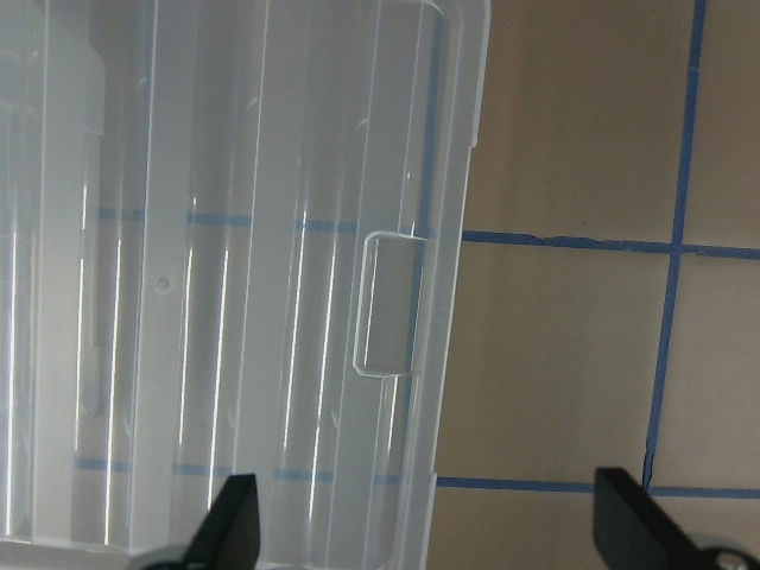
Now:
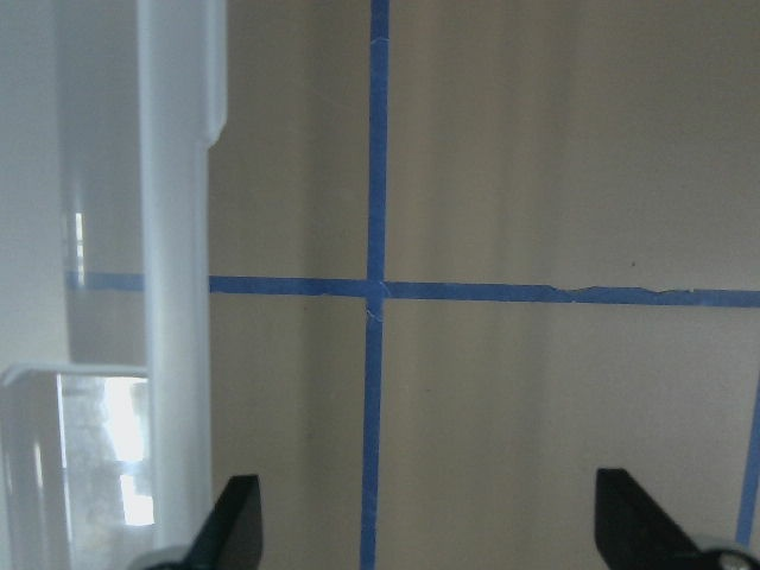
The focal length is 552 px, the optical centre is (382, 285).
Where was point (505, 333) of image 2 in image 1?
[503, 264]
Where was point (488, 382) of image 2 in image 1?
[491, 296]
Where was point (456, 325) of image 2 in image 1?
[472, 258]
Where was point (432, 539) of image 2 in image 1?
[452, 402]
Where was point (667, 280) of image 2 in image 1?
[606, 234]
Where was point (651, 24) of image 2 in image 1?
[596, 75]
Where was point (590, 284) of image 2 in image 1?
[557, 234]
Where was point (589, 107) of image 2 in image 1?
[558, 124]
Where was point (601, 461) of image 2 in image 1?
[563, 351]
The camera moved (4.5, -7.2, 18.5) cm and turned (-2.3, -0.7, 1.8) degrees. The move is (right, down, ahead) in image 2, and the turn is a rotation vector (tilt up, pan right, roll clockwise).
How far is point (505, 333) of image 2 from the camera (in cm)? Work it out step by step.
Same point in image 1: (503, 264)
Lens distortion: small
Corrected for the turn = (503, 264) rotated by (2.3, 0.7, -1.8) degrees = (509, 238)
Disparity in y = 238 - 333 = -95 px
Pixels from centre = 238 - 285 = -47 px
Depth = (focal length · move down - pixels from centre · move ahead) / disparity = (552 · (-7.2) - (-47) · 18.5) / (-95) = (-3974.4 - (-869.5)) / (-95) = -3104.9 / (-95) = 32.7 cm
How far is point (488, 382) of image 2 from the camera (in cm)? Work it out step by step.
Same point in image 1: (491, 296)
Lens distortion: small
Corrected for the turn = (491, 296) rotated by (2.3, 0.7, -1.8) degrees = (498, 270)
Disparity in y = 270 - 382 = -112 px
Pixels from centre = 270 - 285 = -15 px
Depth = (focal length · move down - pixels from centre · move ahead) / disparity = (552 · (-7.2) - (-15) · 18.5) / (-112) = (-3974.4 - (-277.5)) / (-112) = -3696.9 / (-112) = 33.0 cm
